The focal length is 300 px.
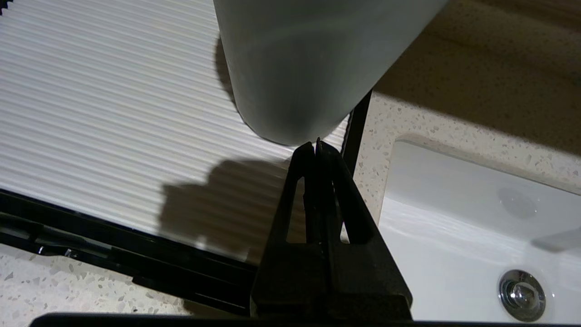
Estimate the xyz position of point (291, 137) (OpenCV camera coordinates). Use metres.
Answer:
(0.001, -0.013, 0.135)

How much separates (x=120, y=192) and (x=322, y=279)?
103 millimetres

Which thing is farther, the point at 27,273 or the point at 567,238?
the point at 567,238

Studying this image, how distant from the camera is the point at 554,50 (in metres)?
0.248

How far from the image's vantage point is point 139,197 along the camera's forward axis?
132 millimetres

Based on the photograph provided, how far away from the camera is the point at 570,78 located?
0.262 meters

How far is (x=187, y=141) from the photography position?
14.3 cm

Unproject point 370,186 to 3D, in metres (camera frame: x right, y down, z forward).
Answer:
(0.061, 0.015, 0.224)

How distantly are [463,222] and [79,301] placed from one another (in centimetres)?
38.3

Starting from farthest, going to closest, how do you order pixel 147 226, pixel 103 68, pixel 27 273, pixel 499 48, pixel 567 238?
pixel 567 238 → pixel 499 48 → pixel 27 273 → pixel 103 68 → pixel 147 226

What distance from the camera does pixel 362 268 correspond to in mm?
75

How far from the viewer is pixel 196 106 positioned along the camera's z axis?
0.490ft

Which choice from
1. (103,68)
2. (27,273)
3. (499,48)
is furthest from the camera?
(499,48)

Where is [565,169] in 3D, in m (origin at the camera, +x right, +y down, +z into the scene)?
(0.231, 0.003, 0.243)

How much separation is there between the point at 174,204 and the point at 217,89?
63 millimetres

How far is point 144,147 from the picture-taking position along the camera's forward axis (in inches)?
5.47

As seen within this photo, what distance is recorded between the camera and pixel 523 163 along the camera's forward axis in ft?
0.792

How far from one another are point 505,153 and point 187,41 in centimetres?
25.7

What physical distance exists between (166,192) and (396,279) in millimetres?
104

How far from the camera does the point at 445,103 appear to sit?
25.0 cm

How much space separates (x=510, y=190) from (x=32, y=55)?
36.0cm

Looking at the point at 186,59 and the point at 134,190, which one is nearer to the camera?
the point at 134,190
